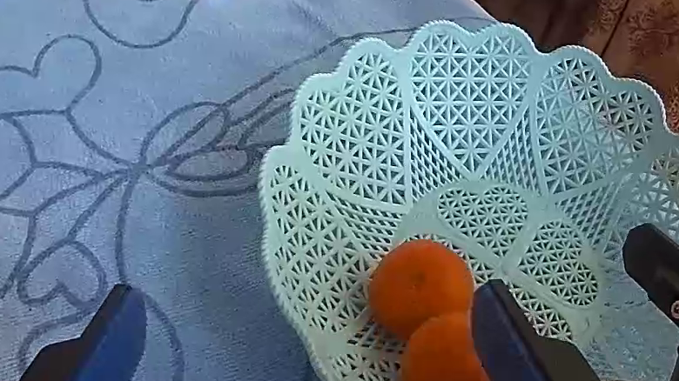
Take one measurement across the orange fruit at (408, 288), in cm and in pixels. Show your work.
True size ≈ 3.7 cm
Edge pixels: (370, 308), (463, 262)
Apparent size = √((463 − 370)² + (308 − 262)²) = 104 px
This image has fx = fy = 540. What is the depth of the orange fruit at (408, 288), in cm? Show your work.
Depth = focal length × true size / apparent size = 540 × 3.7 / 104 = 19.2 cm
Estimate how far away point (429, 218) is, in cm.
23.7
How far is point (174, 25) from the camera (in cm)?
31.4
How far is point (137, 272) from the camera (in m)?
0.20
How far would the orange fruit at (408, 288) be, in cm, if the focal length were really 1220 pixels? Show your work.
Depth = focal length × true size / apparent size = 1220 × 3.7 / 104 = 43.4 cm
